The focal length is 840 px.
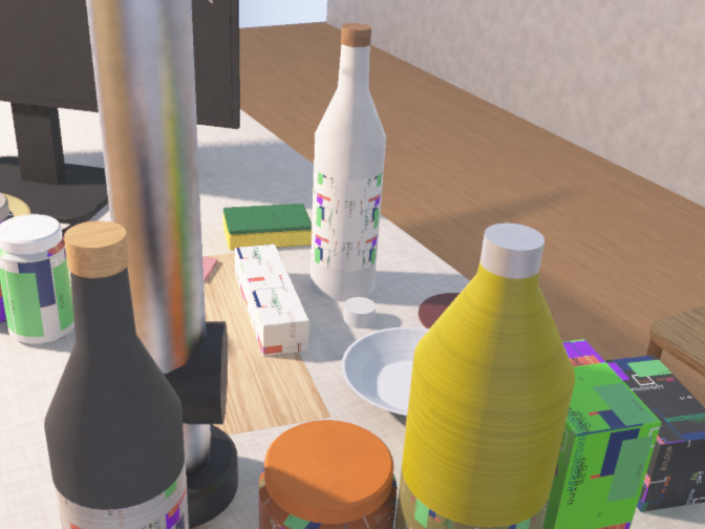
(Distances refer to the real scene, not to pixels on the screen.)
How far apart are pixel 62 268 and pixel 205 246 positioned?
251 mm

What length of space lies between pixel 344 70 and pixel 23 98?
494 mm

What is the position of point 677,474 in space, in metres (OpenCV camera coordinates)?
(0.262, 0.169, 0.679)

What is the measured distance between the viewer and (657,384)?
2.383 feet

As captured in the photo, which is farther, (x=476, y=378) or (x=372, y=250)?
(x=372, y=250)

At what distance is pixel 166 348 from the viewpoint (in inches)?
22.92

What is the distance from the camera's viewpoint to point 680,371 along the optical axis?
235.5 centimetres

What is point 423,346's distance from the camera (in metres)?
0.457

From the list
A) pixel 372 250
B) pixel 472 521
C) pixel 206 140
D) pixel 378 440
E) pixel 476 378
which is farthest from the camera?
pixel 206 140

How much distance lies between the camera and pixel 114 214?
21.11 inches

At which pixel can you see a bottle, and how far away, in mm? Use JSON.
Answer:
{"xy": [347, 180], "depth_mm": 886}

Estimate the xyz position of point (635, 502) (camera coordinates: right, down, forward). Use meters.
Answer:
(0.183, 0.153, 0.544)

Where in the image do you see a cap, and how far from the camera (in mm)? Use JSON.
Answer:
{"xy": [359, 312], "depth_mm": 905}

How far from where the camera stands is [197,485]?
64.2cm

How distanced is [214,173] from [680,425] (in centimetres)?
79.5

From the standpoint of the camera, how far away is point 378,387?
813mm

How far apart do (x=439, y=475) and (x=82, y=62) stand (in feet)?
2.670

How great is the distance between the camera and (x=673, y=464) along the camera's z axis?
671 millimetres

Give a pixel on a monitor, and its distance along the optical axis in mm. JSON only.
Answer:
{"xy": [38, 82], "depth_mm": 1091}
